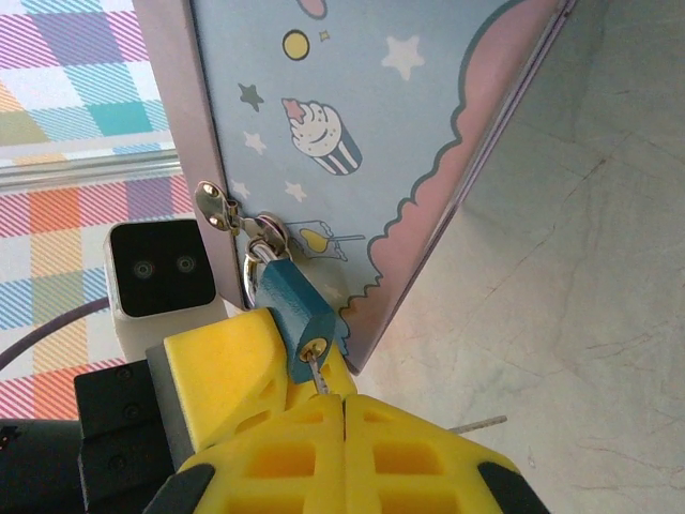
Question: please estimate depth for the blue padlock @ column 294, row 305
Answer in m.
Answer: 0.106 m

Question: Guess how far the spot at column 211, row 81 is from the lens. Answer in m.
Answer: 0.096 m

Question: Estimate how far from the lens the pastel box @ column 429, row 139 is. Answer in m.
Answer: 0.072 m

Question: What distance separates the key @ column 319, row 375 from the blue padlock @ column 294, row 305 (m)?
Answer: 0.022 m

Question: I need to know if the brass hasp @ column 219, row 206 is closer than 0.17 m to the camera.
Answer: yes

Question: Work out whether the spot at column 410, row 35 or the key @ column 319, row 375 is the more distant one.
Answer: the key @ column 319, row 375

